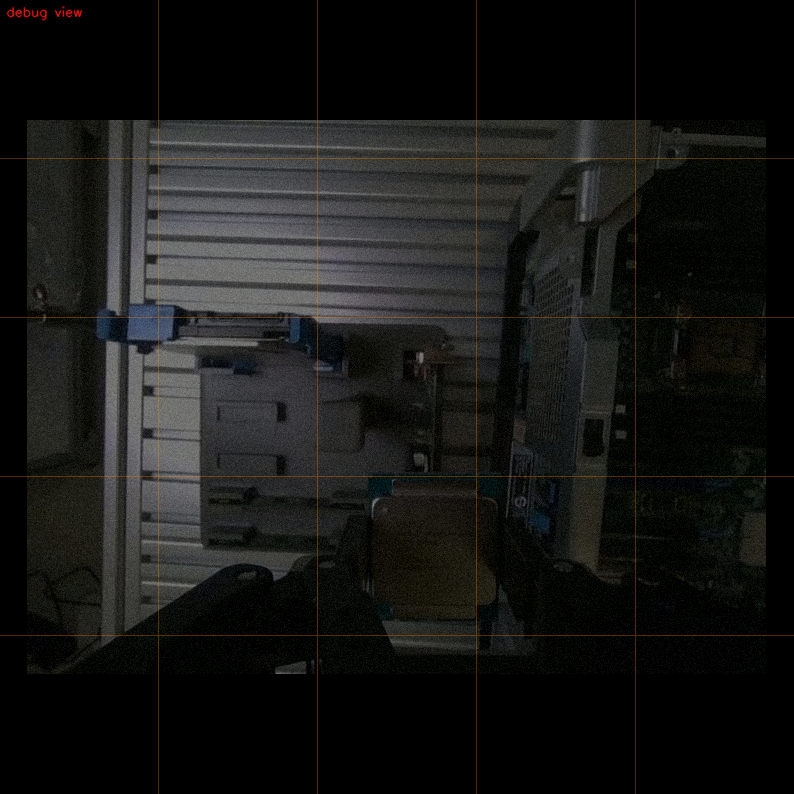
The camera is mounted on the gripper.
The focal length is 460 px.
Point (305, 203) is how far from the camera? The distance between the camera and point (305, 203) comes out to 40.2 cm.
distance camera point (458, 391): Along the camera's viewing axis, point (458, 391) is 40.4 cm out.
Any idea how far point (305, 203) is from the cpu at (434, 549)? The segment joining point (305, 203) and the cpu at (434, 549) has a length of 35.8 cm.
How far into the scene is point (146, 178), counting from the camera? The distance between the lens and point (146, 178) is 40.6 cm.
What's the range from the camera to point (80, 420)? From where the picture was taken, point (80, 420) is about 119.7 cm away.
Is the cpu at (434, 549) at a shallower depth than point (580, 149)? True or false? True
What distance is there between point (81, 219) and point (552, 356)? The distance from point (81, 219) to point (552, 356) is 135.5 cm.
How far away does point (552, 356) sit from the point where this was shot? Along the camera's viewing axis, point (552, 356) is 28.5 cm out.
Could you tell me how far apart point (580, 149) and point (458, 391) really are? Going straight from point (580, 149) to point (458, 391) covers 21.6 cm.
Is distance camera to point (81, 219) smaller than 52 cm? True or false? False
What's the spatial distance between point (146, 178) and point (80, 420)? Straight-line distance, point (146, 178) to point (80, 420): 103.2 cm.
